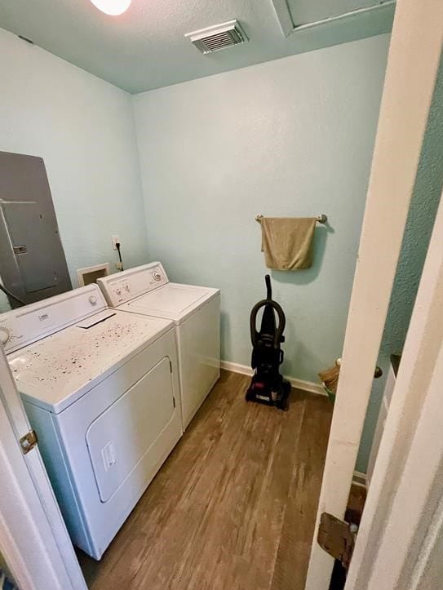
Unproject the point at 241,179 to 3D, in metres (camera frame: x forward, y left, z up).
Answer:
(2.06, -0.16, 0.94)

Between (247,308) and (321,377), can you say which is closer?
(321,377)

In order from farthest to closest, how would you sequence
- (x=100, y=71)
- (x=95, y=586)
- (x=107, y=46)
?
(x=100, y=71) > (x=107, y=46) > (x=95, y=586)

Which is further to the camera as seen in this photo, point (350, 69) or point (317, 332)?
point (317, 332)

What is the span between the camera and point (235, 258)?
2.28 meters

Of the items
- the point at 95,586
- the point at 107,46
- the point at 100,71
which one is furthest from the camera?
the point at 100,71

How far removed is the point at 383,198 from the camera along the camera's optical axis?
396mm

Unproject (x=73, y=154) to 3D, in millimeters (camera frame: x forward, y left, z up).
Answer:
(1802, 1055, 1004)

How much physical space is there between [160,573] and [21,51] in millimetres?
2801

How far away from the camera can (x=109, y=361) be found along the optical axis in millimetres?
1189

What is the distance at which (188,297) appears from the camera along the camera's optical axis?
6.64 ft

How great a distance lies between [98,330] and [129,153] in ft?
5.41

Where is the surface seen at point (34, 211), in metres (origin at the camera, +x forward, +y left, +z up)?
(1.60, 1.18, 0.53)

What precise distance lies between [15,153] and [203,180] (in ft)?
4.17

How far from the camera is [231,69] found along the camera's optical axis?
1.84m

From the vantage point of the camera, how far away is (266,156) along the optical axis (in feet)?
6.36

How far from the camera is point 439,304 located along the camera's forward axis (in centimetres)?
34

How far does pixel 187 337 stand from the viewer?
1748mm

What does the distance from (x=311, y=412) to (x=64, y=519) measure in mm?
1688

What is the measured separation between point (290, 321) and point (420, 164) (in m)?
1.57

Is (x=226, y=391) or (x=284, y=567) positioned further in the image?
(x=226, y=391)

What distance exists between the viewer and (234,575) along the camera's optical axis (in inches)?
46.4

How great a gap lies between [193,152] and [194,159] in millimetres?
58
